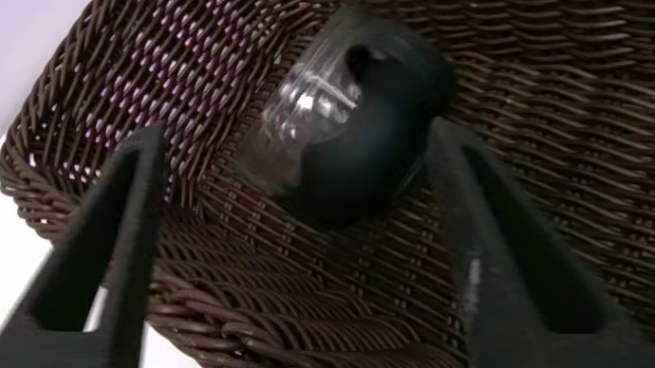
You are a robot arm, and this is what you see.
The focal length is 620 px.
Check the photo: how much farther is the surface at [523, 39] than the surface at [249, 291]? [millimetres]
76
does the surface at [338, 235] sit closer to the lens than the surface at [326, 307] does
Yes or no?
No.
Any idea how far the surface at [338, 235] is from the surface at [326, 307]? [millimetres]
56
